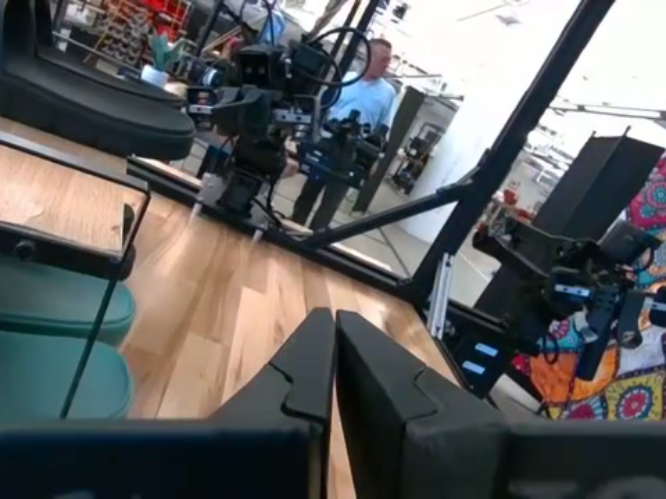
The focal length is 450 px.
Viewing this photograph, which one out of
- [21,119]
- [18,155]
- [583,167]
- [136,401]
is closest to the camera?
[18,155]

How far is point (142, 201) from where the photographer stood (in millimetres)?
239

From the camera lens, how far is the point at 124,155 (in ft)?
0.965

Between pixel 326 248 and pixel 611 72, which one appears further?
pixel 611 72

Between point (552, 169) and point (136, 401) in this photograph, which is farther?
point (552, 169)

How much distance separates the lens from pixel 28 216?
168 millimetres

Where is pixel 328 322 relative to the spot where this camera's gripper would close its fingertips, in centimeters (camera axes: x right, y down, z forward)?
(-0.3, -0.4, -1.3)

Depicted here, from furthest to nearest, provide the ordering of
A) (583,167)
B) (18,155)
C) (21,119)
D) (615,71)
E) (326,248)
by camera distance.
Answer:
(615,71)
(583,167)
(326,248)
(21,119)
(18,155)

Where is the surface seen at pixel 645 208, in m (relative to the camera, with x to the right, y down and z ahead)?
(1.785, -0.234, 2.695)

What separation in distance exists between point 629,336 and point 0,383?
0.698 m

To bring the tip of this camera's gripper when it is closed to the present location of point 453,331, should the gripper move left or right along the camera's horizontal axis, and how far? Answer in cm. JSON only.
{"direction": "right", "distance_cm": 22.1}

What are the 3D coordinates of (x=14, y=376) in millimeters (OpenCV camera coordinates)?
(-170, 68, 225)

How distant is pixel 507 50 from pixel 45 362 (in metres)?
5.282

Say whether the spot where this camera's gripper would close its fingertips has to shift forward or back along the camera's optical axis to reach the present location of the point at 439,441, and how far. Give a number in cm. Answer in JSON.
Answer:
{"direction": "back", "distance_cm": 6.0}

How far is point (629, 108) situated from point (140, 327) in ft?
16.443

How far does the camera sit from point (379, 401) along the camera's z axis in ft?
0.227

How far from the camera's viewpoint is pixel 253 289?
563 mm

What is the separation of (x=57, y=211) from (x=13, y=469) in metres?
0.179

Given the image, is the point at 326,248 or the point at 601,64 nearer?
the point at 326,248

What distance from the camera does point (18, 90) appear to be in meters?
0.240

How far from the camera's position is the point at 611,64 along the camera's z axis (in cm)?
457.2

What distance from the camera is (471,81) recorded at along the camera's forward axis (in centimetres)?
480.0

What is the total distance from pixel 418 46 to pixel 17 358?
5161 millimetres

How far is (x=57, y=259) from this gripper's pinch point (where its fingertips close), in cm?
12.9

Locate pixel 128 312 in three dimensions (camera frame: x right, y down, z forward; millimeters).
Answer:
(-153, 47, 324)

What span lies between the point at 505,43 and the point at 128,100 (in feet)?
16.899

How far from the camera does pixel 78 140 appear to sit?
27.3 cm
